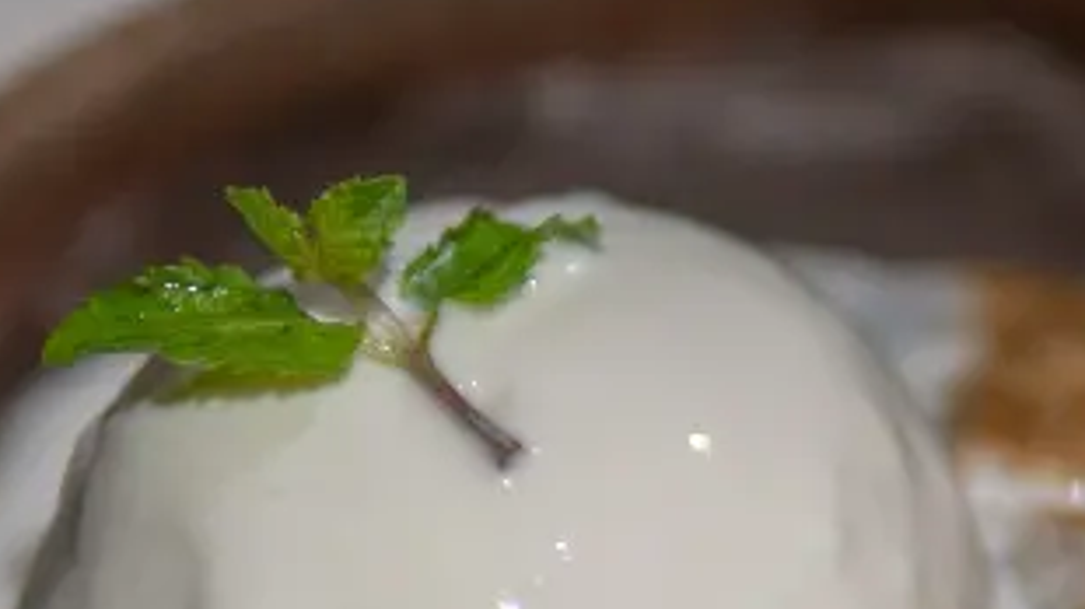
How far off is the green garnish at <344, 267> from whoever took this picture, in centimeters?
29.2 cm
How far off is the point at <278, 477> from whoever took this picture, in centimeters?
29.0 cm
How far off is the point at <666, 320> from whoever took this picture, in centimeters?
29.9 cm
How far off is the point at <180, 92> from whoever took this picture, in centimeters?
35.1 cm
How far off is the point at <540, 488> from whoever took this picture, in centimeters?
28.9 cm
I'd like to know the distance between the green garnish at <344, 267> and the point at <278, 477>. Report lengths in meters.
0.014 m
